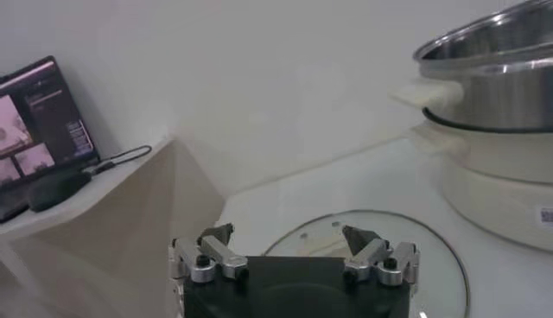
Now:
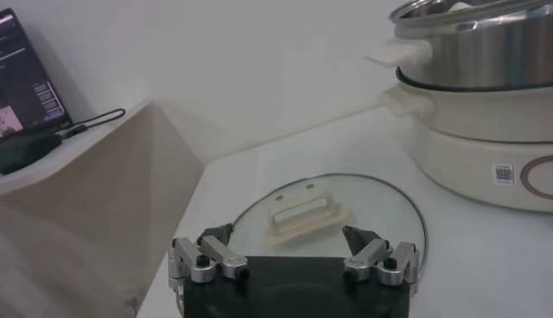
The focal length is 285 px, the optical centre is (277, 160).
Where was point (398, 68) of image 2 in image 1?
[426, 108]
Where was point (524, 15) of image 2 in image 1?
out of view
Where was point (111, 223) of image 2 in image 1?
[131, 256]
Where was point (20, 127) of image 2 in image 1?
[52, 163]
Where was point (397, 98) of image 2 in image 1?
[427, 136]
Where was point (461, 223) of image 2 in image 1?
[505, 268]
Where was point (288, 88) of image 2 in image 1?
[308, 122]
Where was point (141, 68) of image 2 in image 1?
[166, 105]
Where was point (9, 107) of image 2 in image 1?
[43, 144]
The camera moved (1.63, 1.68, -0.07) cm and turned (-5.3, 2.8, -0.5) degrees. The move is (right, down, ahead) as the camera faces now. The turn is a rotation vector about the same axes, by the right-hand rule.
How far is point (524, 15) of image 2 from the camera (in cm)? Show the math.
In image 1: out of view, so can't triangulate
Depth by eye ≈ 21.7 cm
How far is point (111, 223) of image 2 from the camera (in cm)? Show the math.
In image 1: (131, 256)
Lens distortion: small
With the camera's turn undone = (131, 256) rotated by (5.3, -2.8, 0.5) degrees = (116, 228)
Parallax in x = 116 - 111 = 5 px, too small to triangulate
Depth by eye ≈ 82.9 cm
